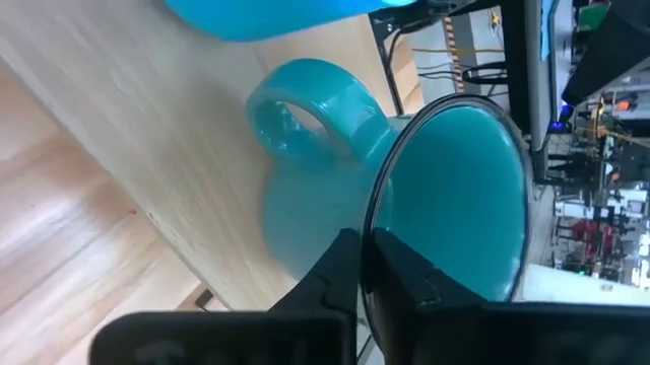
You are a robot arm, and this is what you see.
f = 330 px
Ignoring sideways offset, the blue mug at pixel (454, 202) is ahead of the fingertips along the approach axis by 5.7 centimeters.
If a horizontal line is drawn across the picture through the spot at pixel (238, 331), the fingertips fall above it.
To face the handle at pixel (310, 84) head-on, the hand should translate 1.6 centimeters to the left and 4.7 centimeters up.
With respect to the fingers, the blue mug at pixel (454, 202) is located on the right.
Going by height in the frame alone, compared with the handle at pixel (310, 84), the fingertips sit lower.
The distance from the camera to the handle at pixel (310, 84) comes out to 11.9 centimeters.
